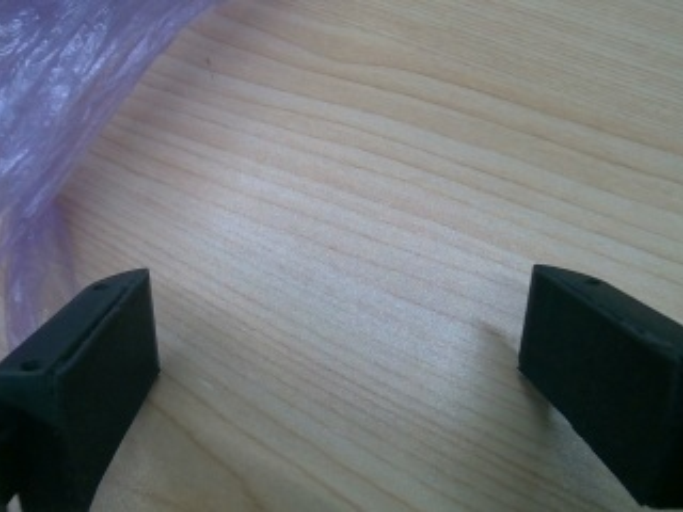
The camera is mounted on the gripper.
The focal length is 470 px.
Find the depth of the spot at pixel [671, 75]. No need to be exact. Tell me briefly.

I'd estimate 6 inches.

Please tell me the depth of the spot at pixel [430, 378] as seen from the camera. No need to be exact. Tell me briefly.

I'd say 4 inches.

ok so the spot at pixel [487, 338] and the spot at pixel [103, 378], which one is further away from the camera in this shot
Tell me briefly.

The spot at pixel [487, 338] is the farther one.

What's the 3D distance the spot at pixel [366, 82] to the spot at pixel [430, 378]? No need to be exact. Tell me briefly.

Approximately 4 inches.

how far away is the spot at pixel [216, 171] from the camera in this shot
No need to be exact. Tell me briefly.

It's about 5 inches away.

